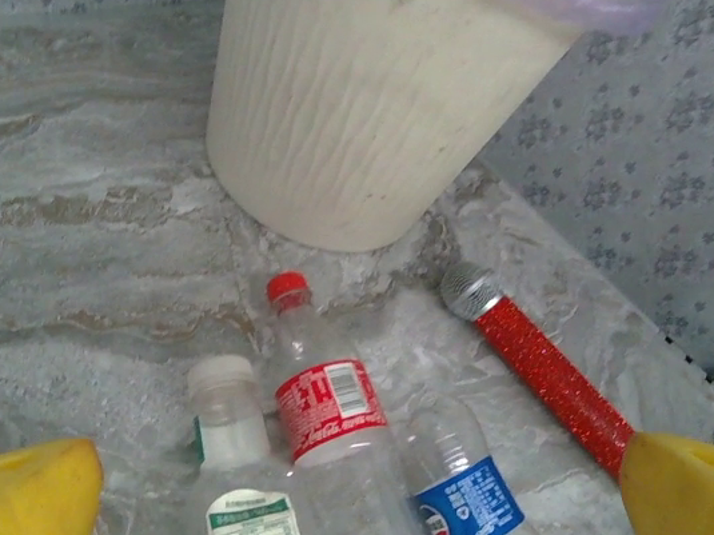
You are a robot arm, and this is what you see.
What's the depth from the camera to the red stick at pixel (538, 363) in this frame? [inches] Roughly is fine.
17 in
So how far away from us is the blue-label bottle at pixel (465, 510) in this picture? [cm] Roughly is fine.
31 cm
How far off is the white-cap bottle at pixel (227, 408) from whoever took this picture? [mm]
298 mm
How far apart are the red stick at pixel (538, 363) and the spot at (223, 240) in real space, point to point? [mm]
276 mm
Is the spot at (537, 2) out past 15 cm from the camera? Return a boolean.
True
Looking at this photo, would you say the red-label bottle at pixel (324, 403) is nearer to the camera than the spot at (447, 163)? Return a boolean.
True
